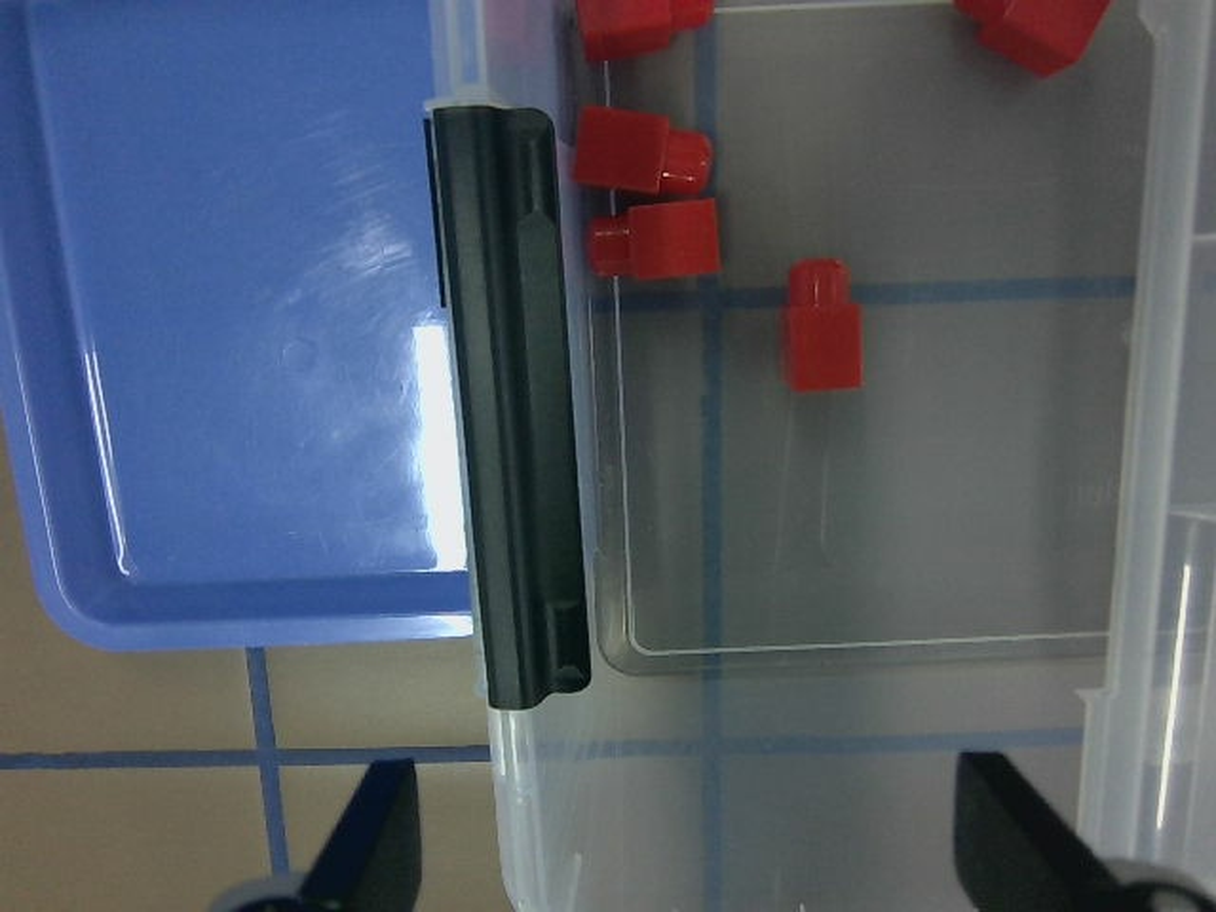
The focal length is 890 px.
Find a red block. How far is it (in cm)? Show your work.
Position in the image: (821, 314)
Opposite edges: (823, 259), (823, 390)
Apparent size = 390 - 259 = 131 px
Real size ≈ 5.9 cm
Distance from the camera = focal length · real size / apparent size = 890 · 5.9 / 131 = 40.1 cm
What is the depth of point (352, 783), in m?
0.489
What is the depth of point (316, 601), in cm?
44.6
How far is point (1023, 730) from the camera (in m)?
0.472
